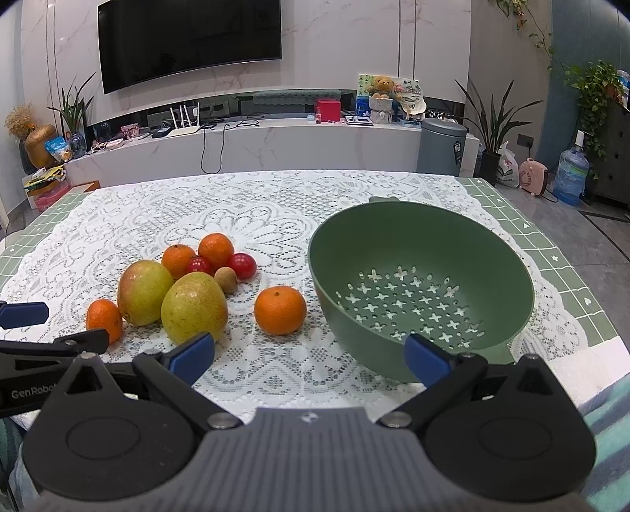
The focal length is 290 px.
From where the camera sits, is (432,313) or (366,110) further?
(366,110)

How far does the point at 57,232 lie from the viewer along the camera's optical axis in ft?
1.477

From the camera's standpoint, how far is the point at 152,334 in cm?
26.7

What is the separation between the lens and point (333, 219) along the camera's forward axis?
0.278 meters

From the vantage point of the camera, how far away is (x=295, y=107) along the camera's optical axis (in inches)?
67.00

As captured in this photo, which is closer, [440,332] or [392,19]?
[440,332]

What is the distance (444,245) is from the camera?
0.998 feet

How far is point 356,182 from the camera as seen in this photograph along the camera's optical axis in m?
0.560

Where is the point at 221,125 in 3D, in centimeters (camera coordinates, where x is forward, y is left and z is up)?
(156.1, 52.4, 82.8)

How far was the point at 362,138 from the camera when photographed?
152.3cm

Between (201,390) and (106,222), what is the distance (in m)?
0.432

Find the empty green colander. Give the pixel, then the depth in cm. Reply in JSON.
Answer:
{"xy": [421, 292], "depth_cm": 31.4}

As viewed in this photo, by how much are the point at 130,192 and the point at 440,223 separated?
0.636 m

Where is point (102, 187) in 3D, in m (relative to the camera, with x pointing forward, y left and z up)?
(1.635, 1.449, 0.544)

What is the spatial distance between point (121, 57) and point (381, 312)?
2.111 meters

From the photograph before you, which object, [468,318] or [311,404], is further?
[468,318]

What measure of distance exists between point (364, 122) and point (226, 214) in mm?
1395

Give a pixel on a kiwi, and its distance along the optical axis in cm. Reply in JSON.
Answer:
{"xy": [226, 279], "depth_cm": 30.6}

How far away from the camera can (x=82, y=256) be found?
37.8 centimetres
